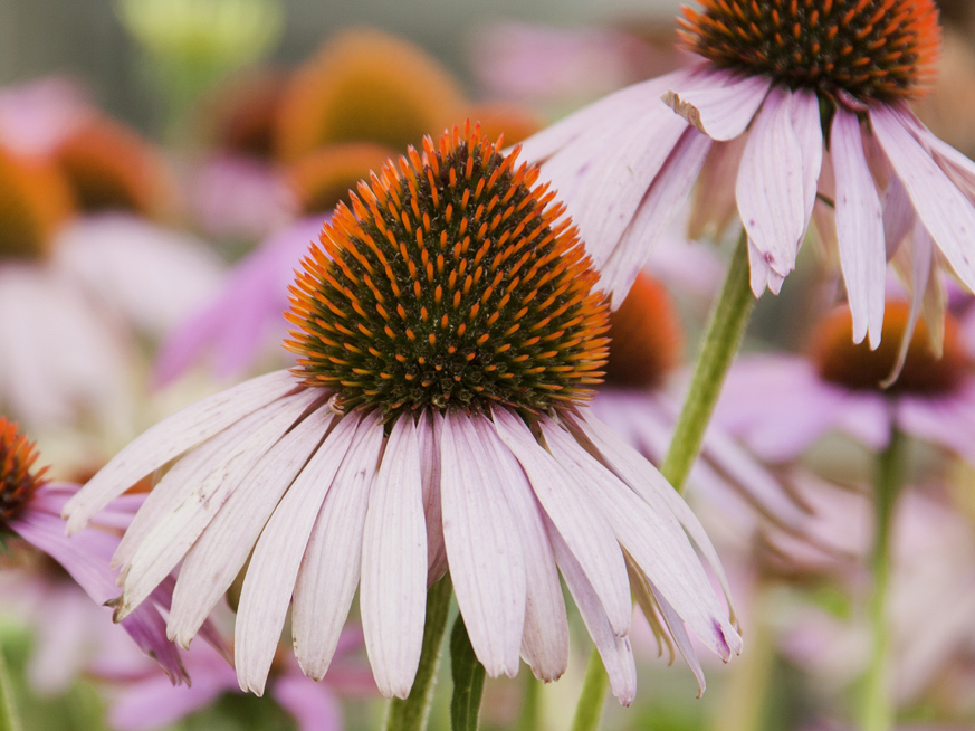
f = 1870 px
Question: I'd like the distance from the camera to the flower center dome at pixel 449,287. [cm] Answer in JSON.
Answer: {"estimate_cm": 21.6}

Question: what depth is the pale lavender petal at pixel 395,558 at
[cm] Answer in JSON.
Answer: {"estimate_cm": 19.4}

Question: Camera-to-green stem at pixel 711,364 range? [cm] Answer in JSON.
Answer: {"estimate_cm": 22.6}

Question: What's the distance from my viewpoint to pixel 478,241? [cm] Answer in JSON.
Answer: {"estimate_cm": 21.6}

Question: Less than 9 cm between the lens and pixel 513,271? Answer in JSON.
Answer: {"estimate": false}

